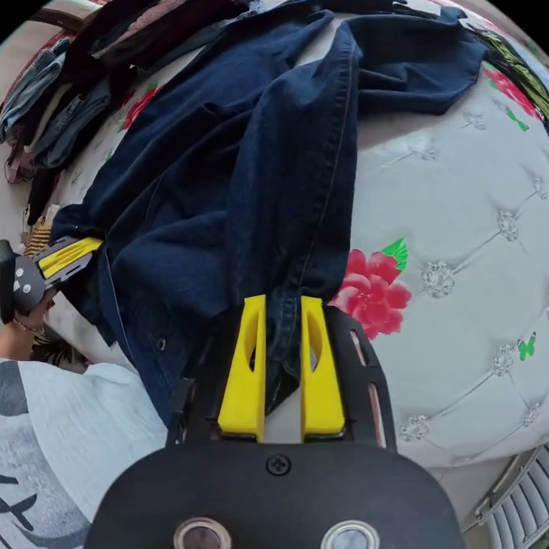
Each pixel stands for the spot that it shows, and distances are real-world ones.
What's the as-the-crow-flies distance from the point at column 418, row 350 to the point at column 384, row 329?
A string stretched from the point at column 418, row 350 to the point at column 384, row 329 would measure 34 mm.
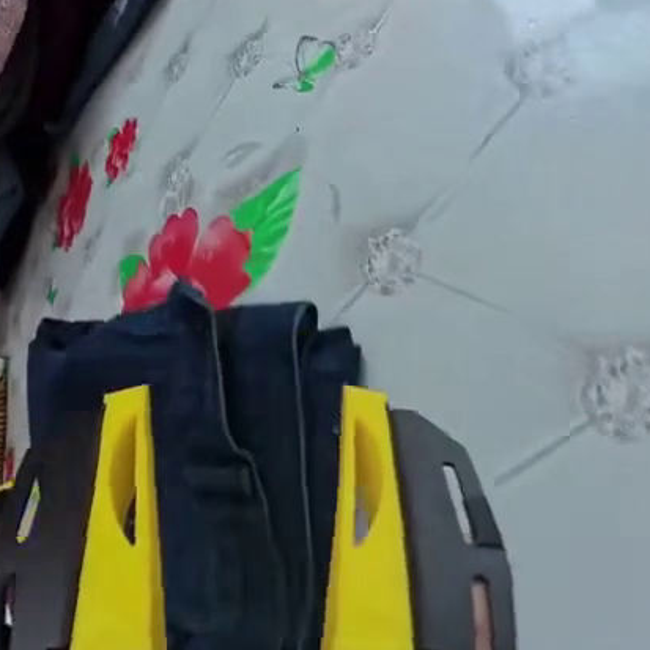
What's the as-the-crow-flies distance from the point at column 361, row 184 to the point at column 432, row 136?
A string stretched from the point at column 361, row 184 to the point at column 432, row 136 would measure 42 mm.
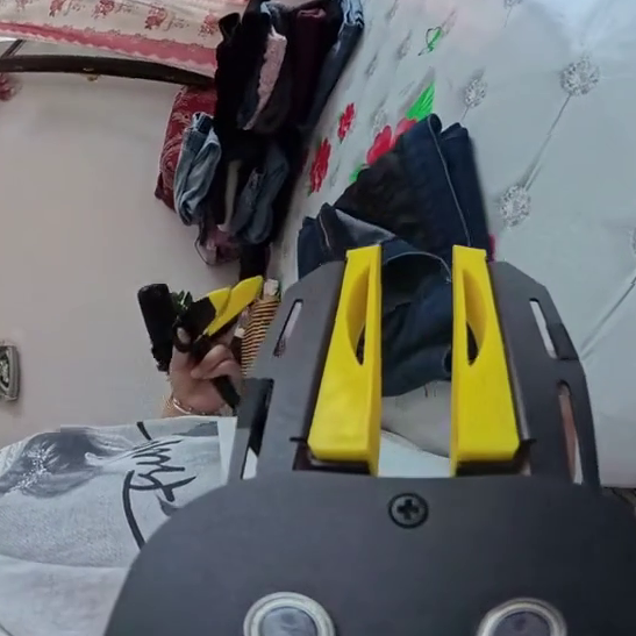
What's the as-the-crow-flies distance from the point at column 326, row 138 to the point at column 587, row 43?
A string stretched from the point at column 326, row 138 to the point at column 587, row 43 would measure 569 mm.
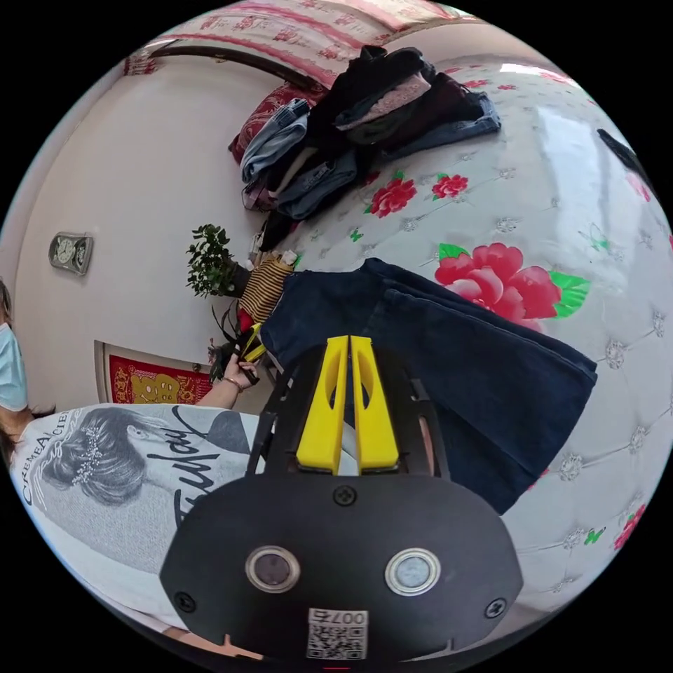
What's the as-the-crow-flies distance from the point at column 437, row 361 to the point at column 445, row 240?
A string stretched from the point at column 437, row 361 to the point at column 445, row 240 would measure 188 mm.
